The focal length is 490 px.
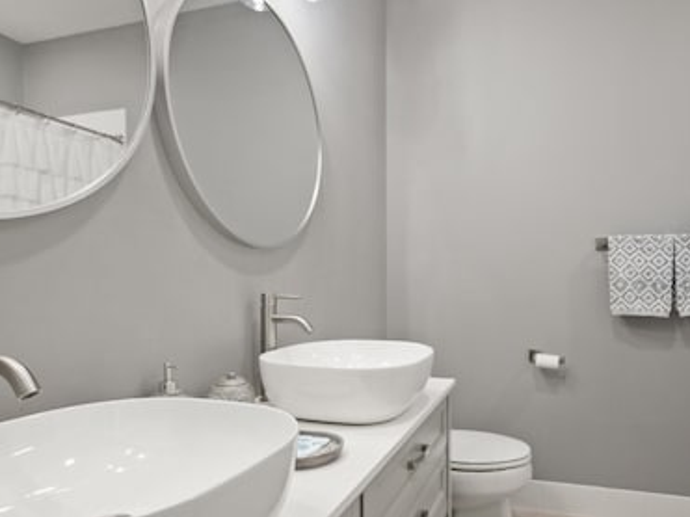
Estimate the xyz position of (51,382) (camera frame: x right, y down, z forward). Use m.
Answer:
(-0.46, 0.20, 0.86)

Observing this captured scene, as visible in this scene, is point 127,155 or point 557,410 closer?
point 127,155

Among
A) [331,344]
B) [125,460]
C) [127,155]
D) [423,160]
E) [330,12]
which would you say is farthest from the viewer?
[423,160]

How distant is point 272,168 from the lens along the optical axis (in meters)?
1.49

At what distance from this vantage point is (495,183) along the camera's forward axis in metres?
2.29

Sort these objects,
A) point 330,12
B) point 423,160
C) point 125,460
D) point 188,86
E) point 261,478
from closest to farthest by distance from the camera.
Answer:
point 261,478 < point 125,460 < point 188,86 < point 330,12 < point 423,160

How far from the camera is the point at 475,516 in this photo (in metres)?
1.79

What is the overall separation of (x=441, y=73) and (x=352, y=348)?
156 centimetres

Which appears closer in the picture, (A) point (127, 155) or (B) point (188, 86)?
(A) point (127, 155)

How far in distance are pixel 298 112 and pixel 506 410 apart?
1585 millimetres

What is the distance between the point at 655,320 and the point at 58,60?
2.18 m

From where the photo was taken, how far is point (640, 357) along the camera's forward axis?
1.97 meters

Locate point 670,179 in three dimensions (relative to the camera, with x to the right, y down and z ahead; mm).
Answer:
(1411, -341, 1962)

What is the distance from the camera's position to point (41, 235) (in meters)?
0.87

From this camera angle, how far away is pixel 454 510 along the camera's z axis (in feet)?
5.88

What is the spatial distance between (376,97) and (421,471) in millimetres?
1788

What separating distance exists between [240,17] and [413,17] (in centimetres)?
141

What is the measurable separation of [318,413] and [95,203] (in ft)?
1.92

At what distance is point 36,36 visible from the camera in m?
0.91

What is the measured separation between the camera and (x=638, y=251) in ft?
6.30

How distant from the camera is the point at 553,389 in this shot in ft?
6.95

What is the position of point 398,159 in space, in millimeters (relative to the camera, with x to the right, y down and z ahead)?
(291, -493, 2497)

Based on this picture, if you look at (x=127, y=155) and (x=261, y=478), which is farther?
(x=127, y=155)
